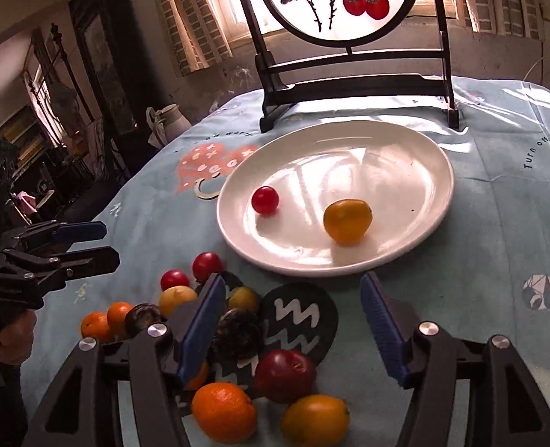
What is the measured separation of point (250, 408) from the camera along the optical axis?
135 mm

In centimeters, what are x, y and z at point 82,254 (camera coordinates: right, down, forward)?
(-12.9, 2.2, 14.1)

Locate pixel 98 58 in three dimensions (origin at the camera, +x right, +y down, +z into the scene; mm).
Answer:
(-1203, -1052, 1188)

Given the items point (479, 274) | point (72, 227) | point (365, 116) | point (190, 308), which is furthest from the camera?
point (365, 116)

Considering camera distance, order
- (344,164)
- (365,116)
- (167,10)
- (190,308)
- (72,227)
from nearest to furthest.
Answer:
(190,308) → (72,227) → (344,164) → (365,116) → (167,10)

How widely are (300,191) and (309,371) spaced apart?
208mm

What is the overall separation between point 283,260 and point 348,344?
9.6 centimetres

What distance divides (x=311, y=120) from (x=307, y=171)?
6.27 inches

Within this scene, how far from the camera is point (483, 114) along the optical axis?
301 millimetres

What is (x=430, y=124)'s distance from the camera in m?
0.334

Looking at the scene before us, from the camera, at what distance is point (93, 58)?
120.0 centimetres

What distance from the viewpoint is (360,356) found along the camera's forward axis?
160 millimetres

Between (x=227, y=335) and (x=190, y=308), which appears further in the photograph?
(x=227, y=335)

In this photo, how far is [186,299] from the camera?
0.216 metres

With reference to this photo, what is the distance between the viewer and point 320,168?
1.073 ft

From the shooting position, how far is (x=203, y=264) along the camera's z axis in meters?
0.247

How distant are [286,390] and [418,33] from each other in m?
1.108

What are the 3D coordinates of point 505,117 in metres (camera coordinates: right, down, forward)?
(0.365, -0.165, 0.272)

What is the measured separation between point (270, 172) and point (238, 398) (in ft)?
0.903

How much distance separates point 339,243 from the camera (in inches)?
9.08

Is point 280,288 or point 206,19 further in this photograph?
point 206,19

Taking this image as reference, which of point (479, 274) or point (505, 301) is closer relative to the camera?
point (505, 301)

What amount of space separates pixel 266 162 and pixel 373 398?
0.302 m
